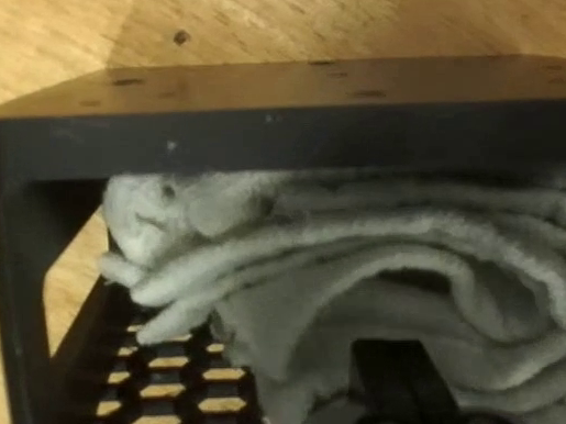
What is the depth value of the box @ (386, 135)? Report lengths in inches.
The depth is 5.2 inches.
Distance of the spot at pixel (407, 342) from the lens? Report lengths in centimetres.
The spot at pixel (407, 342) sits about 16.4 centimetres away.
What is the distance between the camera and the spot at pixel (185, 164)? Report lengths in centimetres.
Its depth is about 13.2 centimetres.
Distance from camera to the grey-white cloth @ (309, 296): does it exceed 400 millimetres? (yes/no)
No.
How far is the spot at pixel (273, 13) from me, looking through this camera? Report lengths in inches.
I'd say 10.1 inches.
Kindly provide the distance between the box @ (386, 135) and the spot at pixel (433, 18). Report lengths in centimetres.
I get 13.7 centimetres.
